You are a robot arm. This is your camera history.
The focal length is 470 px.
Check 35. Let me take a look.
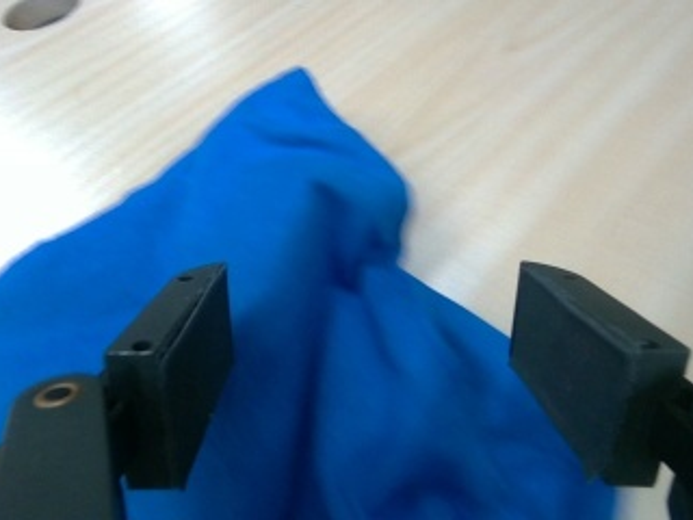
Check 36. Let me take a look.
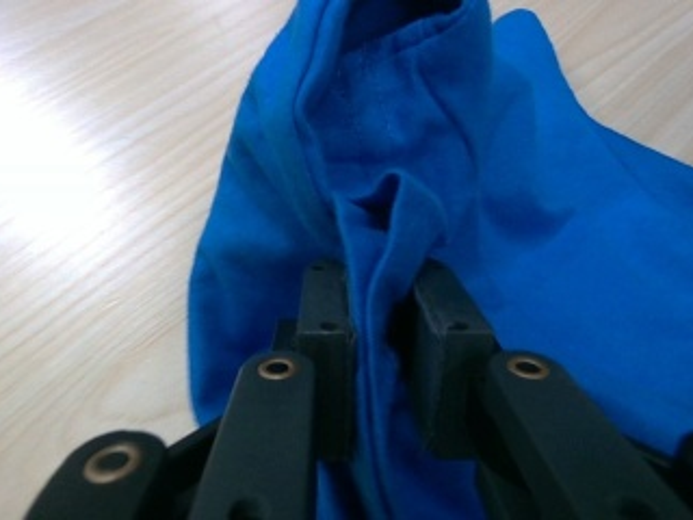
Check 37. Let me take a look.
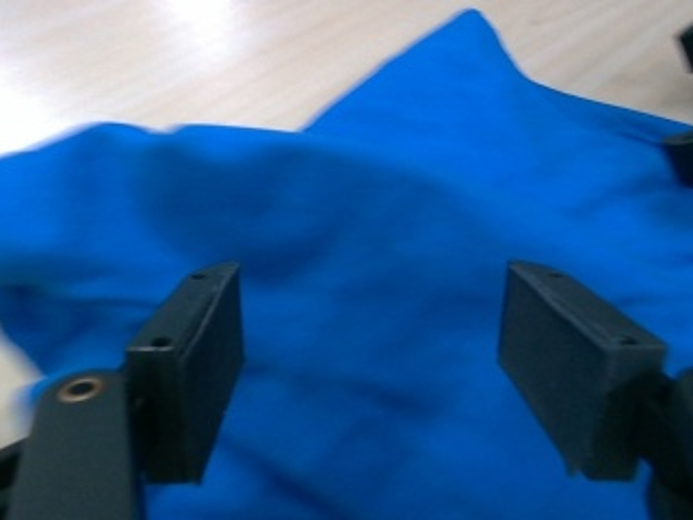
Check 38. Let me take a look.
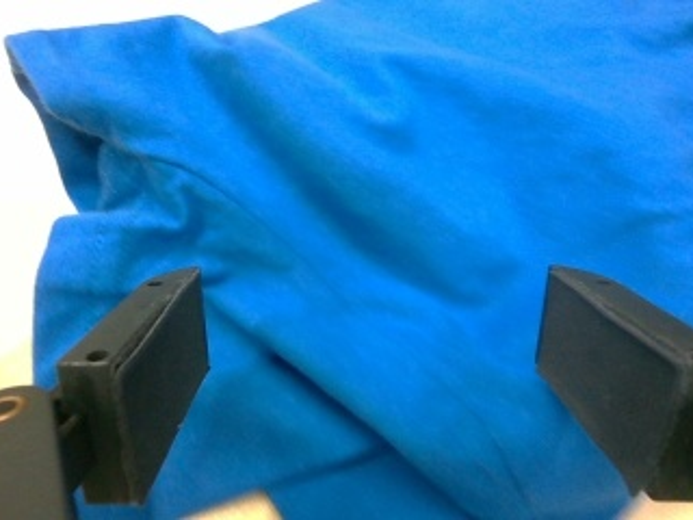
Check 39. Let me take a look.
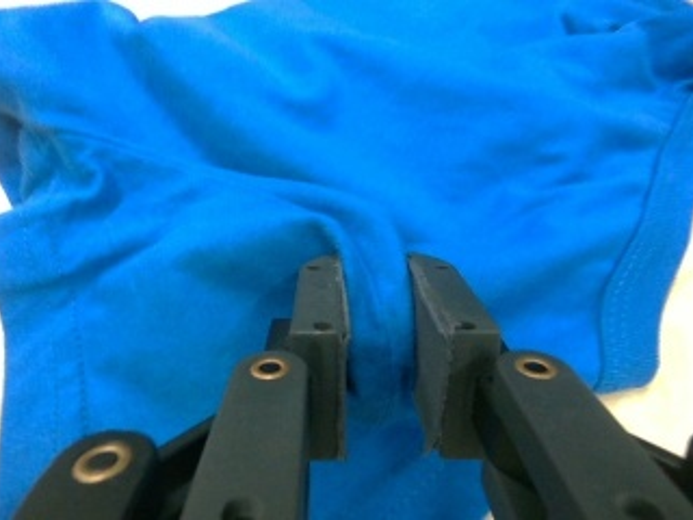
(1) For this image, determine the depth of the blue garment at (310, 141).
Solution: Roughly 5.7 inches.
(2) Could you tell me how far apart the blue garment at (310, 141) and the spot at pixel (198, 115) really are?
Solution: Roughly 1.4 inches.
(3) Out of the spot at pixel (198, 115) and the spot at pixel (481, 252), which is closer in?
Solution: The spot at pixel (481, 252).
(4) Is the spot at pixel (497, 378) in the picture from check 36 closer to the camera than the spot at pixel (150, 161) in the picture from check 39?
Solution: Yes.
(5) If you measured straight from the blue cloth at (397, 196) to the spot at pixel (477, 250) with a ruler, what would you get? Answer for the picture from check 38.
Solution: Roughly 1.1 inches.
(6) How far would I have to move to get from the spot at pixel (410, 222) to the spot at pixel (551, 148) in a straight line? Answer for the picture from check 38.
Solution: Roughly 2.6 inches.
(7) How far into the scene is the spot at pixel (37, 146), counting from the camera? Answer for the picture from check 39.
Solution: Roughly 5.1 inches.
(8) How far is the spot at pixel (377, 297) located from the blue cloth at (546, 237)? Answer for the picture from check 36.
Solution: Roughly 3.9 inches.
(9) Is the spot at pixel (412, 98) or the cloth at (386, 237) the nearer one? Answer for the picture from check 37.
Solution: The cloth at (386, 237).
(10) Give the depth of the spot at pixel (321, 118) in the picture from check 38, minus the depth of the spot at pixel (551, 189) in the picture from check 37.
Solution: -2.2 inches.
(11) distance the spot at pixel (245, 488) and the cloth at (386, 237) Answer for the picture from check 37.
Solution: Roughly 3.9 inches.
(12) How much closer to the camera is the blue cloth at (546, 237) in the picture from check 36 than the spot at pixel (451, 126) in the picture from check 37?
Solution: 2.6 inches.
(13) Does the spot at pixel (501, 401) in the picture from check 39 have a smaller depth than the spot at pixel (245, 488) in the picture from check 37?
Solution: Yes.
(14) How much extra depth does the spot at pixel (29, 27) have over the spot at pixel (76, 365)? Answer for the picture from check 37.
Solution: Roughly 6.0 inches.
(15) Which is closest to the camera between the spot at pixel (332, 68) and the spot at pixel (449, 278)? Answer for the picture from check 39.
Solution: The spot at pixel (449, 278).
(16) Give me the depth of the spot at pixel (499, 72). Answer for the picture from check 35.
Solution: Roughly 8.8 inches.
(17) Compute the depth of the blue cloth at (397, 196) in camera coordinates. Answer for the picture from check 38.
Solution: Roughly 5.3 inches.
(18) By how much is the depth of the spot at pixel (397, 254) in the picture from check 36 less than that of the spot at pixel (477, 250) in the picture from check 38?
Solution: 1.4 inches.
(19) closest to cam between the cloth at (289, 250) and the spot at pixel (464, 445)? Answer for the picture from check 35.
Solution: The spot at pixel (464, 445).
